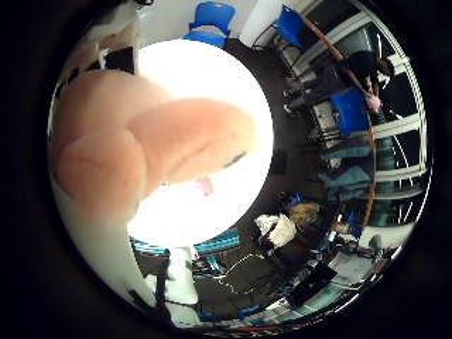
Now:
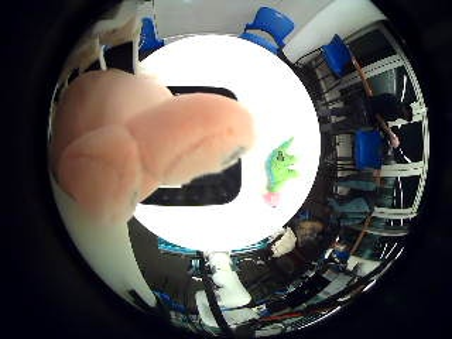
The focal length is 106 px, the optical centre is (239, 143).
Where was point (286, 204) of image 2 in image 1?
[233, 190]
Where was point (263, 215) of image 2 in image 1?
[206, 206]
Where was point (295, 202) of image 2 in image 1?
[249, 187]
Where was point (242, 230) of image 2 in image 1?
[188, 224]
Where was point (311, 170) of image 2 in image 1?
[262, 145]
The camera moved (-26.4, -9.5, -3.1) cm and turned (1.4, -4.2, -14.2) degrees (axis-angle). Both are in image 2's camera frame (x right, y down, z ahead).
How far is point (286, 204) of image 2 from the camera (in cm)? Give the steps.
Same point in image 1: (233, 190)
Lens distortion: too large to triangulate
Depth ≈ 44.0 cm
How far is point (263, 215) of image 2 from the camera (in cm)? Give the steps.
Same point in image 1: (206, 206)
Lens distortion: too large to triangulate
Depth ≈ 40.4 cm
